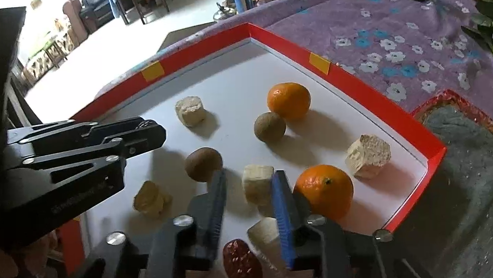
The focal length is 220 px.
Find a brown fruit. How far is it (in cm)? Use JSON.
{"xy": [243, 270], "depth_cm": 9.8}
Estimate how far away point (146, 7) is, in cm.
282.0
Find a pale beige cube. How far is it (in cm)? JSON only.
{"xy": [369, 154], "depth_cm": 12.6}
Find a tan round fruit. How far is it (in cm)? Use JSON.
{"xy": [270, 127], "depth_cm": 15.4}
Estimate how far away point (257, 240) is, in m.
0.101
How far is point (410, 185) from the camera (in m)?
0.120
